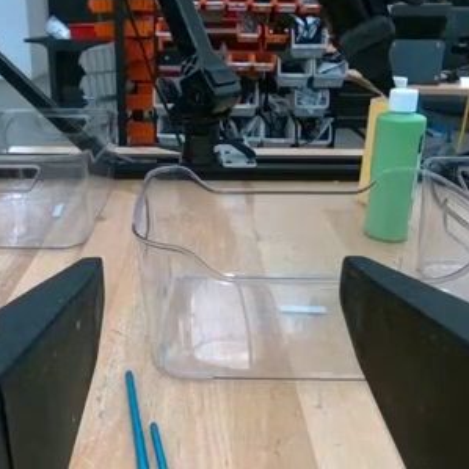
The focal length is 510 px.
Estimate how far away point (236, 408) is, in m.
0.33
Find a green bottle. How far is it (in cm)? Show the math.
Location: (400, 124)
Edge pixels: (381, 240), (407, 89)
Apparent span = √((407 - 381)² + (240 - 89)²) = 153 px
True span ≈ 16.6 cm
Depth = focal length · true span / apparent span = 510 · 16.6 / 153 = 55.3 cm
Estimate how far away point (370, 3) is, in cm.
58.1
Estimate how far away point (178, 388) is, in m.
0.35
